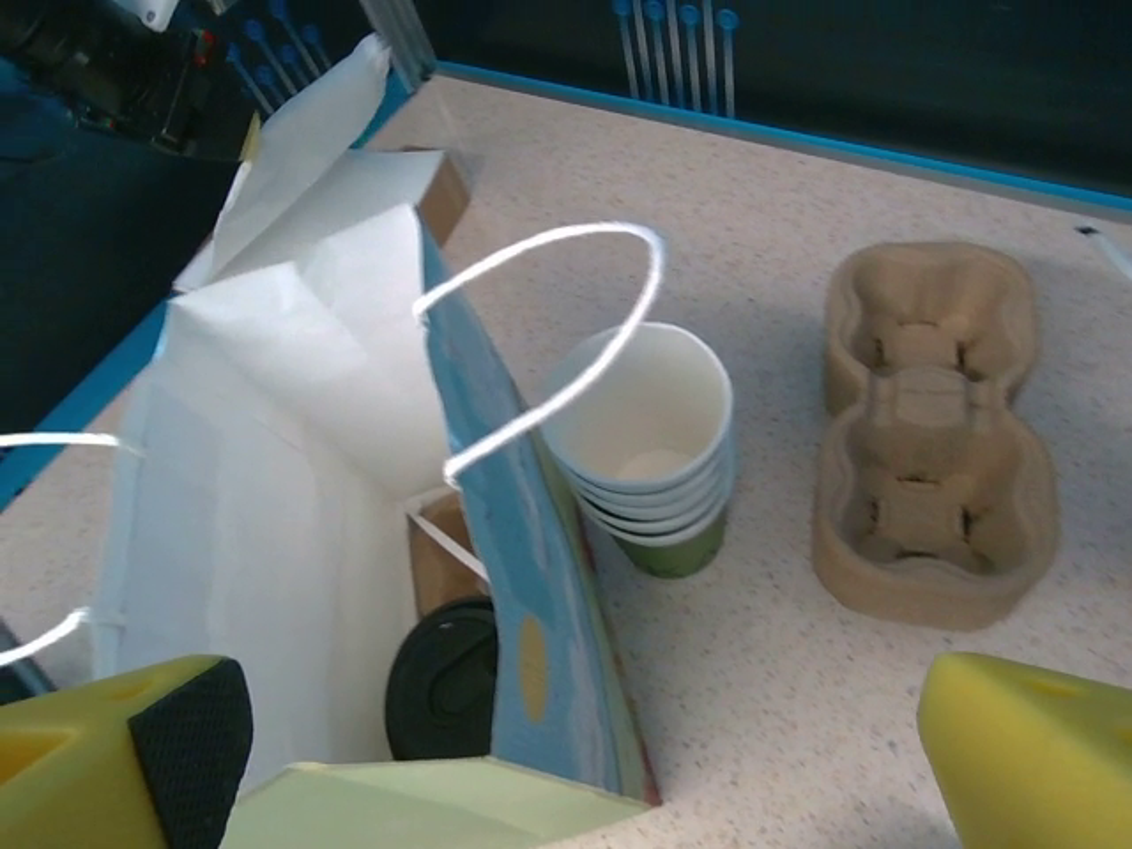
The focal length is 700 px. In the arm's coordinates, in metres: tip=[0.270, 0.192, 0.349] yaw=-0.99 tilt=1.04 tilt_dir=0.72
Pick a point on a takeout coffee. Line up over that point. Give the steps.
Takeout coffee: at (458, 680)
Going straight down, the gripper lands at: (724, 824)
Error right in the picture ~ -0.101 m
Error up in the picture ~ 0.051 m
Picture right, in the arm's axes = (cos(yaw), sin(yaw)) = (cos(-0.99), sin(-0.99)) = (0.549, -0.836)
Picture up, in the arm's axes = (-sin(yaw), cos(yaw)) = (0.836, 0.549)
Move = error right * picture right + error up * picture up = -0.101 * (0.549, -0.836) + 0.051 * (0.836, 0.549) = (-0.013, 0.112) m
Target = tip + move = (0.270, 0.192) + (-0.013, 0.112) = (0.257, 0.304) m
Distance to move = sqrt((-0.013)**2 + 0.112**2) = 0.113 m
Lined up before the move (within 0.02 m)? 0.113 >= 0.02, so no
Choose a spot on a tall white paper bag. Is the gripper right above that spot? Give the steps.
Tall white paper bag: at (266, 531)
Going straight down, the gripper lands at: (724, 824)
Error right in the picture ~ -0.179 m
Error up in the picture ~ 0.108 m
Picture right, in the arm's axes = (cos(yaw), sin(yaw)) = (cos(-0.99), sin(-0.99)) = (0.549, -0.836)
Picture up, in the arm's axes = (-sin(yaw), cos(yaw)) = (0.836, 0.549)
Move = error right * picture right + error up * picture up = -0.179 * (0.549, -0.836) + 0.108 * (0.836, 0.549) = (-0.008, 0.209) m
Target = tip + move = (0.270, 0.192) + (-0.008, 0.209) = (0.262, 0.401) m
Distance to move = sqrt((-0.008)**2 + 0.209**2) = 0.209 m
Lined up (within 0.02 m)? 0.209 >= 0.02, so no
